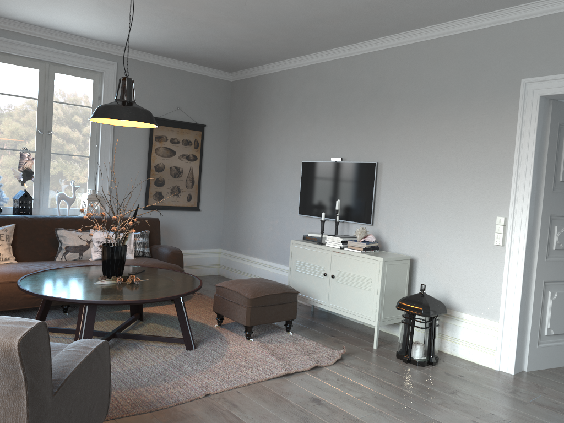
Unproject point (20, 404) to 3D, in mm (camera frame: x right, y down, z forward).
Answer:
(-823, 616, 1534)

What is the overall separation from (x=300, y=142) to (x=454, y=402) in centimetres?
329

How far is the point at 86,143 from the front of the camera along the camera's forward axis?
5.54 m

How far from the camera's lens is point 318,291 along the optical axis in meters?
4.54

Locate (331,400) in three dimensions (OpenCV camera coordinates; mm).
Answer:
(301, 1173, 2978)

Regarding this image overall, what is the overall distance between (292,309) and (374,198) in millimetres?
1372

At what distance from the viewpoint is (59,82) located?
17.4 ft

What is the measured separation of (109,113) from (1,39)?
238 cm

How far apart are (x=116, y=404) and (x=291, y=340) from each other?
1641mm

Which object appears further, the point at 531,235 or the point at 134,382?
the point at 531,235

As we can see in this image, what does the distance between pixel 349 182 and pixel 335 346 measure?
1.69 m

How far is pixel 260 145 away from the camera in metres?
6.13

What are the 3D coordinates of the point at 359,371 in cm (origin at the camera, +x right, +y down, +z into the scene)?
(56, 117, 349)

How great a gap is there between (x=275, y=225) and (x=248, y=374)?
9.03ft

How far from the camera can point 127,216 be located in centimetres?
587

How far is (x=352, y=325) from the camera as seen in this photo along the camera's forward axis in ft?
15.3

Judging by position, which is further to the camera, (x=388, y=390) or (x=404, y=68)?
(x=404, y=68)

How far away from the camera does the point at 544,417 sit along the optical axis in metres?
2.95

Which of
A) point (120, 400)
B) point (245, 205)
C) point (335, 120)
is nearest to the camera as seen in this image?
point (120, 400)

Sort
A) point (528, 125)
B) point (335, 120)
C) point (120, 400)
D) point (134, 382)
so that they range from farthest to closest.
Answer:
1. point (335, 120)
2. point (528, 125)
3. point (134, 382)
4. point (120, 400)

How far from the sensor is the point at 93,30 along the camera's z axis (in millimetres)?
5003

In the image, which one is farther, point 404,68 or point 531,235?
point 404,68

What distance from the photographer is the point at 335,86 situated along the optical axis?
16.9ft
